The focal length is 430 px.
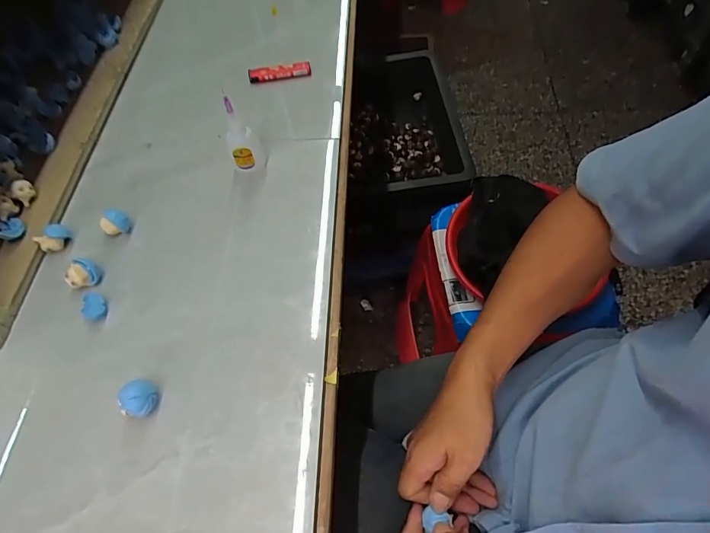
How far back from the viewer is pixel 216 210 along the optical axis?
45.1cm

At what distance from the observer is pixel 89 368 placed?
36.8 cm

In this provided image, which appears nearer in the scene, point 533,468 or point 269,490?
point 269,490

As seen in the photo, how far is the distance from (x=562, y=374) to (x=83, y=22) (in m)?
0.724

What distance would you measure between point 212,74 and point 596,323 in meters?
0.661

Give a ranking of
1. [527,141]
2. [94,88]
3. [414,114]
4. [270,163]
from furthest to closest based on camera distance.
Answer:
[527,141] → [414,114] → [94,88] → [270,163]

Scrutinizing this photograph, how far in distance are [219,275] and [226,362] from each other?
0.088m

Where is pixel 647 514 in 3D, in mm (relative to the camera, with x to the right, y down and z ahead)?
(185, 157, 274)

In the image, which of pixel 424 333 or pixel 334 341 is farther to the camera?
pixel 424 333

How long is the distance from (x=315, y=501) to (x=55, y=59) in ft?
2.003

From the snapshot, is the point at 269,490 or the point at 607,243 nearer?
the point at 269,490

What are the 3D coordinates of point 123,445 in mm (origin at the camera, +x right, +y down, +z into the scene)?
(-182, 141, 340)

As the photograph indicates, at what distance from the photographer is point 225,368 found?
36.4cm

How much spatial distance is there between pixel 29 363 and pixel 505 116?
1495 mm

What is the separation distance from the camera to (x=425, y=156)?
3.230 feet

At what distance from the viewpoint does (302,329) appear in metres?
0.380

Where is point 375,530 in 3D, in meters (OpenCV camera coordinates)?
(0.019, 0.240, 0.392)

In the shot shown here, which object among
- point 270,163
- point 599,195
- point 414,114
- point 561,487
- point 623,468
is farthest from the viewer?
point 414,114

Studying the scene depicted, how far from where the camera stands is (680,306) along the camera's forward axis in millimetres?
1085

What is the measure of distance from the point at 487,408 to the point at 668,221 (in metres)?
0.212

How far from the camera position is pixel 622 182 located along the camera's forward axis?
14.44 inches

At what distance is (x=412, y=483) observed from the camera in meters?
0.395

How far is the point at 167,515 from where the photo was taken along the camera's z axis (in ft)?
1.034
